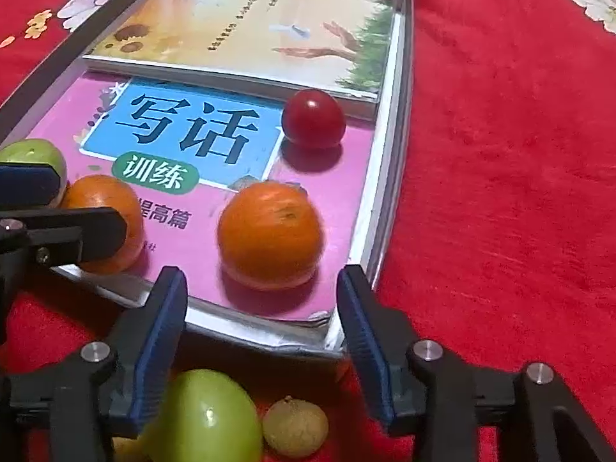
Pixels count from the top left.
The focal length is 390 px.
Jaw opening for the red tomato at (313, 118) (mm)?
Maybe 31 millimetres.
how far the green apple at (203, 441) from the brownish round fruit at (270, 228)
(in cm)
Looks like 7.7 centimetres.
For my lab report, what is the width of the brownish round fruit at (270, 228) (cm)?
Best guess: 3.8 centimetres.
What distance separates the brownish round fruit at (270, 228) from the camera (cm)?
I'd say 13.4 centimetres.
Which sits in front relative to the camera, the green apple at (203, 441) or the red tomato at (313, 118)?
Should be the green apple.
